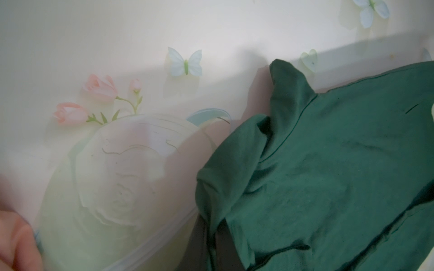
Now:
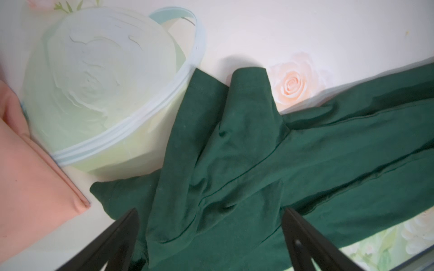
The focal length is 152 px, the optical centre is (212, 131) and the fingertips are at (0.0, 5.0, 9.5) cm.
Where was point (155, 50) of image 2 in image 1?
[192, 151]
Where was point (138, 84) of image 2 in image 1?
[174, 188]
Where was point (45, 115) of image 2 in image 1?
[65, 242]
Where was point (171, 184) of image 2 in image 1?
out of view
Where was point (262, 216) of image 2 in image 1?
out of view
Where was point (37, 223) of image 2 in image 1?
out of view
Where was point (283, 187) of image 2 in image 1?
[314, 268]
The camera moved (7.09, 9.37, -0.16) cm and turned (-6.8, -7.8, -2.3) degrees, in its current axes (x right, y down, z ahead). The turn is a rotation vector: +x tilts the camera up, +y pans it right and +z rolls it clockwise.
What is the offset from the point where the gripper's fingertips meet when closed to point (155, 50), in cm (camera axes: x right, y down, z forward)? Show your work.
Same point in image 1: (192, 151)
Lens distortion: small, but non-square pixels can throw off triangulation
Estimated depth ≈ 18.8 cm
Right of the camera ≈ -7.0 cm
Down from the camera ≈ -9.3 cm
From the fingertips = (right, down, depth) - fingertips = (-7.0, -9.3, 18.8) - (0.0, 5.0, 9.5) = (-7.0, -14.3, 9.3) cm
Between the fingers? no
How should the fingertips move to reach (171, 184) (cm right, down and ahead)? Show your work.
Same point in image 1: out of view, so can't triangulate
Estimated depth ≈ 19.5 cm
Right of the camera ≈ -5.2 cm
Down from the camera ≈ 6.5 cm
From the fingertips = (right, down, depth) - fingertips = (-5.2, 6.5, 19.5) - (0.0, 5.0, 9.5) = (-5.2, 1.5, 10.0) cm
Between the fingers? no
